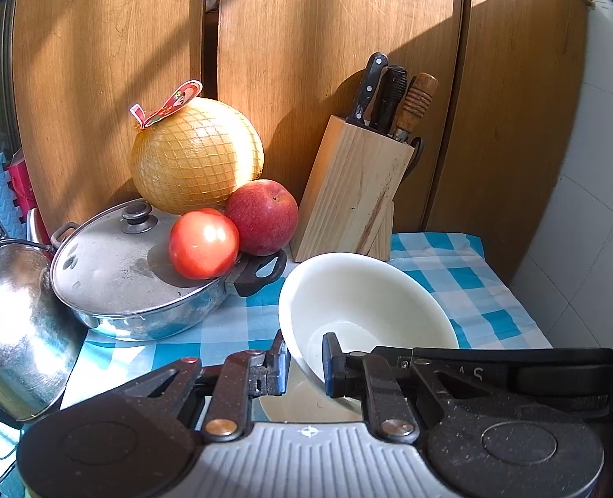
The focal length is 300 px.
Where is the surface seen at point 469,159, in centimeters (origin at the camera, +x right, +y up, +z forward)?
(29.5, 16.8, 47.5)

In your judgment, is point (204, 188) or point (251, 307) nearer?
point (204, 188)

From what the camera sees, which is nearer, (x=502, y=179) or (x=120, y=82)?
(x=120, y=82)

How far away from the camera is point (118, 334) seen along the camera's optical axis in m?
0.262

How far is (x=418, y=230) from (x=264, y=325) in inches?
14.41

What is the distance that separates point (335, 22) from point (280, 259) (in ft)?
1.088

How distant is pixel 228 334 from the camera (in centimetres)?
33.1

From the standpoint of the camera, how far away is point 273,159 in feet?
1.439

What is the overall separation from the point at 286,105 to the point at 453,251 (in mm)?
392

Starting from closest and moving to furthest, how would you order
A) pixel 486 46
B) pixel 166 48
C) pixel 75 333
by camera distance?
pixel 75 333 < pixel 166 48 < pixel 486 46

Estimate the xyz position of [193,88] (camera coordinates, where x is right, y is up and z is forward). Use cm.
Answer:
(-11.8, 17.0, 26.7)

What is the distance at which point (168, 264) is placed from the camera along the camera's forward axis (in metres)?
0.282

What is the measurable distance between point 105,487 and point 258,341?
302mm

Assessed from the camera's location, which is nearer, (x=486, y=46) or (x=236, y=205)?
(x=236, y=205)

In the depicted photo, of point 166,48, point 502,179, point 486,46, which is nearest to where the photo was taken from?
point 166,48

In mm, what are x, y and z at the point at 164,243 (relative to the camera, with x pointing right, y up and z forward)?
(-155, 8, 303)

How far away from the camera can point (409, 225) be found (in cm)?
55.0

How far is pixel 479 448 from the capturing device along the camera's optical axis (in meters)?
0.045

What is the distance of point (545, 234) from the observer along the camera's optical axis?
1.923 feet

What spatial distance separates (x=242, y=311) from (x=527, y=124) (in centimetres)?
61.6

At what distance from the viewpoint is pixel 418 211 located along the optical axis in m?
0.536

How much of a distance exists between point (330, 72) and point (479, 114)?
0.271 m

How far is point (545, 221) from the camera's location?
1.906 ft
